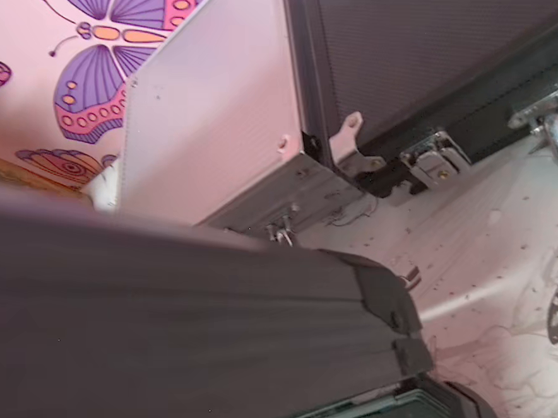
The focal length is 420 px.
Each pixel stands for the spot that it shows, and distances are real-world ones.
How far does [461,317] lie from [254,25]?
24.2 cm

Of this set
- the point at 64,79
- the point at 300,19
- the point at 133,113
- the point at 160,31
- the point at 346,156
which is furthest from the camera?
the point at 64,79

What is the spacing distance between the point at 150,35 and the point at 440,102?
0.384 m

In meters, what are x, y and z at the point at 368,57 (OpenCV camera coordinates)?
(0.051, -0.076, 0.235)

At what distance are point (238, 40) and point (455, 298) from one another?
0.782ft

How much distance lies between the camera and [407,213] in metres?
0.256

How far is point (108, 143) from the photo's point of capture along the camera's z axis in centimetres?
63.1

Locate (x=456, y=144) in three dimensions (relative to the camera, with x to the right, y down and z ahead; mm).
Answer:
(93, -32, 213)

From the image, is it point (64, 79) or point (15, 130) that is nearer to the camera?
point (64, 79)

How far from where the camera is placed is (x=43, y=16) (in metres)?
0.485

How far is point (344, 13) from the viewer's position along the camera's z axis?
262 mm

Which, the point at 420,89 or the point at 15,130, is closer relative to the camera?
the point at 420,89

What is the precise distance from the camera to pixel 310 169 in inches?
10.21

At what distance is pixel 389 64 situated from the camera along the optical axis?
222mm

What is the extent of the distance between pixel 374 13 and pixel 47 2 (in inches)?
14.24

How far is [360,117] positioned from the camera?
222 mm

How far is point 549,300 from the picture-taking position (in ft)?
0.593

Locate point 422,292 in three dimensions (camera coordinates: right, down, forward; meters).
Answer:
(0.083, 0.045, 0.231)

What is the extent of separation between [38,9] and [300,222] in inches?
13.73

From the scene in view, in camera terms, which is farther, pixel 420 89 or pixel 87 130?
pixel 87 130

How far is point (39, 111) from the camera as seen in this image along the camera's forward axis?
58.6 cm

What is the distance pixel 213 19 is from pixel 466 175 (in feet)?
0.818

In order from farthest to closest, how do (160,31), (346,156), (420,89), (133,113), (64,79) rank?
(64,79), (160,31), (133,113), (346,156), (420,89)
